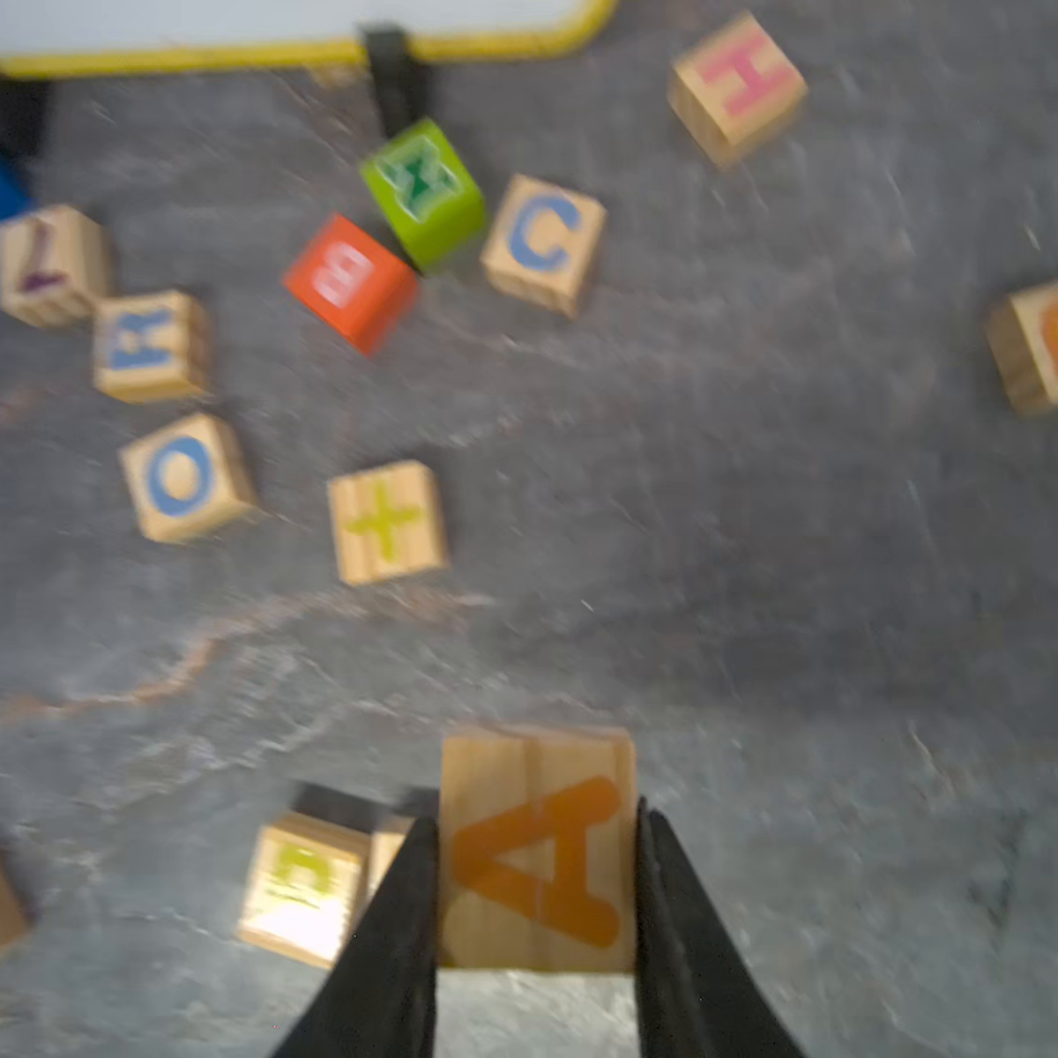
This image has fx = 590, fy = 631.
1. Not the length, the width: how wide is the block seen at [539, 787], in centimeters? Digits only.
2.7
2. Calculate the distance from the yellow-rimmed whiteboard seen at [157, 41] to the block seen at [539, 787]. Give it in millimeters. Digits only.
258
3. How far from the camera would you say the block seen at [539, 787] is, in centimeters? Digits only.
8.4
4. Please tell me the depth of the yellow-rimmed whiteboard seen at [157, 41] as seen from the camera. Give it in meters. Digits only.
0.204
